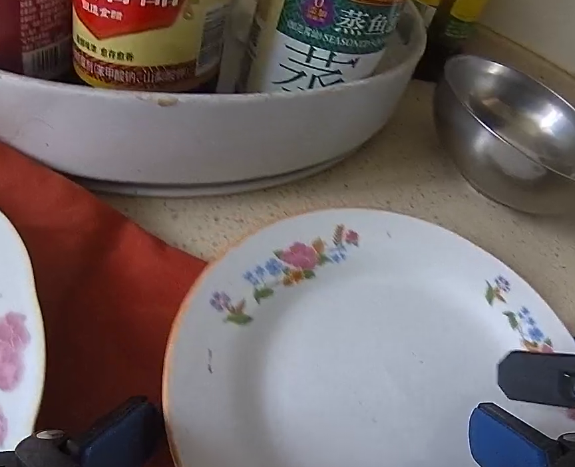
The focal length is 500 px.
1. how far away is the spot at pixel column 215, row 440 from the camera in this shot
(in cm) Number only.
13.2
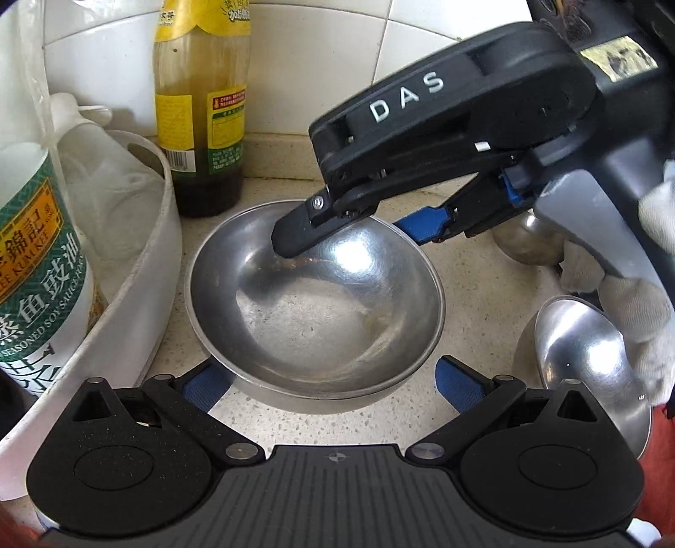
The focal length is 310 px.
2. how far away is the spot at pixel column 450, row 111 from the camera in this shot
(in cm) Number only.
6.5
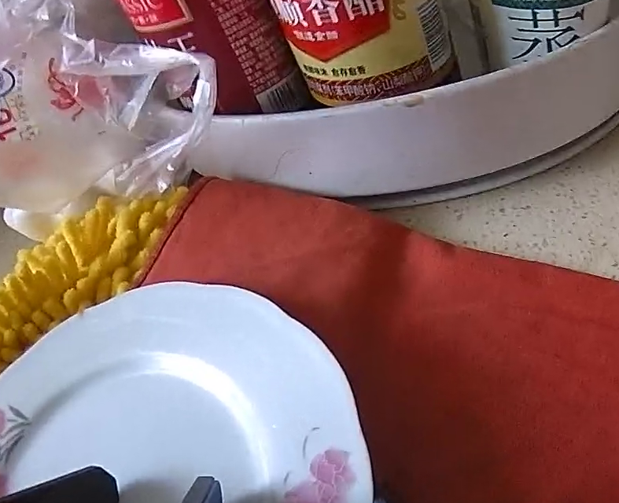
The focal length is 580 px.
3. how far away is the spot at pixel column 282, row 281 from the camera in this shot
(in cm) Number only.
21.7
